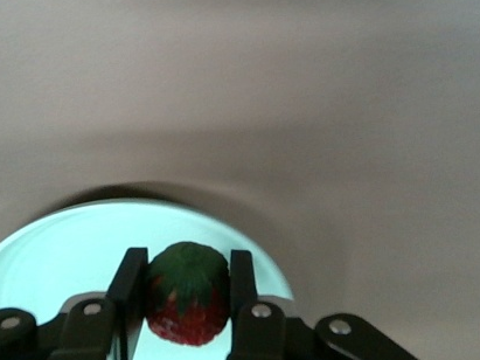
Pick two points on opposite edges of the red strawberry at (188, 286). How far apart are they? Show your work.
True size ≈ 3.1 cm
Opposite edges: (188, 242), (188, 344)
Size in the image = 344 - 242 = 102 px
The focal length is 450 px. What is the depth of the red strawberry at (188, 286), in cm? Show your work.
Depth = focal length · true size / size in the image = 450 · 3.1 / 102 = 13.7 cm
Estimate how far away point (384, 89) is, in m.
0.249
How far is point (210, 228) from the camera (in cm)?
26.5
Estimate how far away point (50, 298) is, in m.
0.284
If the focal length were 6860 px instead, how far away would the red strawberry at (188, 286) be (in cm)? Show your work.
Depth = focal length · true size / size in the image = 6860 · 3.1 / 102 = 208.5 cm
